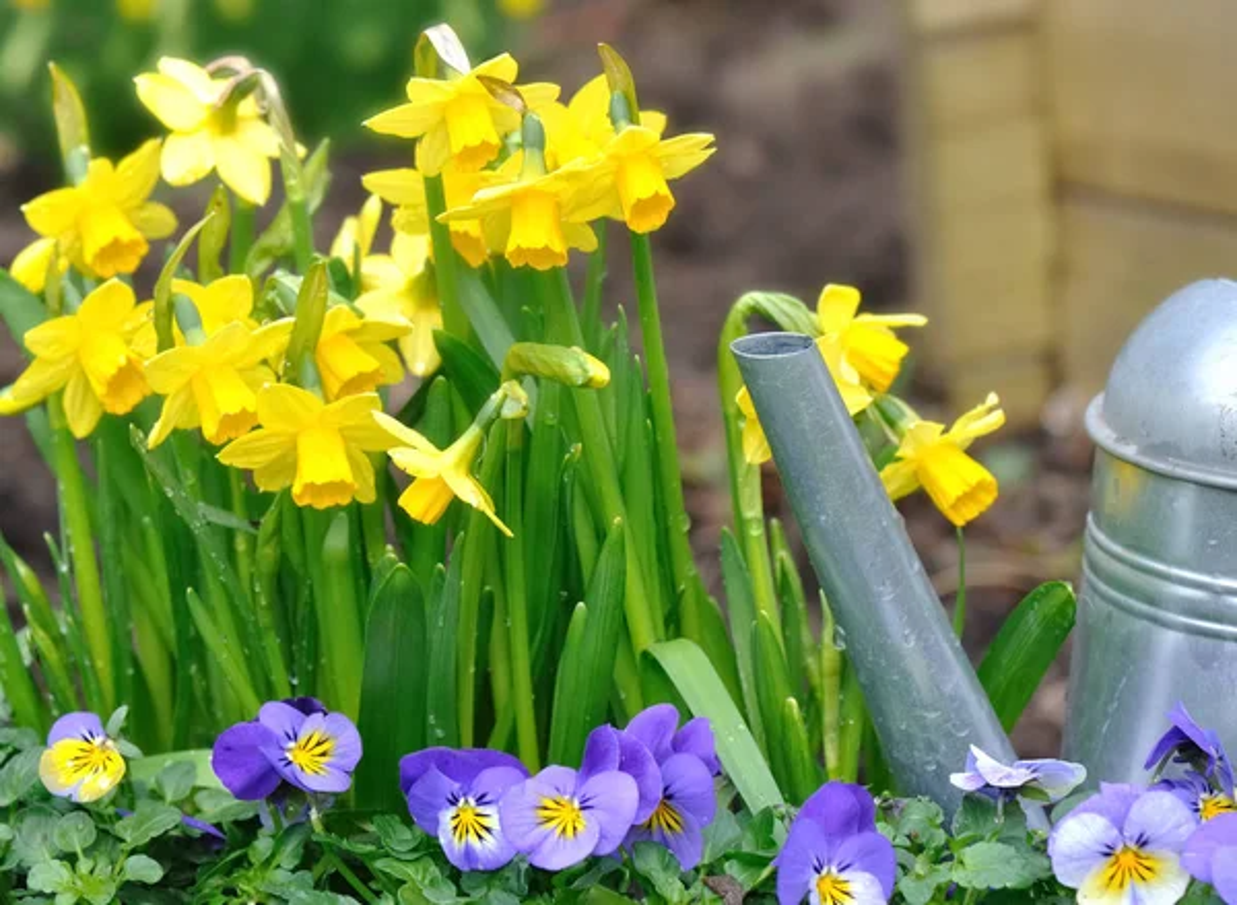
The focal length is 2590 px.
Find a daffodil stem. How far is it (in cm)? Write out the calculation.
Location: (600, 460)
Edges: (551, 271), (650, 642)
Apparent size = sqrt((650 - 551)^2 + (642 - 271)^2) = 384 px
Physical size ≈ 12.4 cm
Distance = focal length * physical size / apparent size = 2590 * 12.4 / 384 = 83.6 cm
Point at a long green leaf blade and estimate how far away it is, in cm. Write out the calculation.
Location: (722, 720)
Edges: (671, 642), (772, 805)
Apparent size = sqrt((772 - 671)^2 + (805 - 642)^2) = 192 px
Physical size ≈ 6.1 cm
Distance = focal length * physical size / apparent size = 2590 * 6.1 / 192 = 82.3 cm
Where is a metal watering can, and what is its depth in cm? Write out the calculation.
Location: (868, 574)
Edges: (765, 334), (1033, 821)
Apparent size = sqrt((1033 - 765)^2 + (821 - 334)^2) = 556 px
Physical size ≈ 17.2 cm
Distance = focal length * physical size / apparent size = 2590 * 17.2 / 556 = 80.1 cm
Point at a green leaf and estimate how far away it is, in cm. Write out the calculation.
Location: (392, 687)
Edges: (380, 807), (403, 563)
Apparent size = sqrt((403 - 380)^2 + (807 - 563)^2) = 245 px
Physical size ≈ 7.7 cm
Distance = focal length * physical size / apparent size = 2590 * 7.7 / 245 = 81.4 cm
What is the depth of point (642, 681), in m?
0.86
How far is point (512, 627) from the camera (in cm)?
83.6
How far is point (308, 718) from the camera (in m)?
0.80
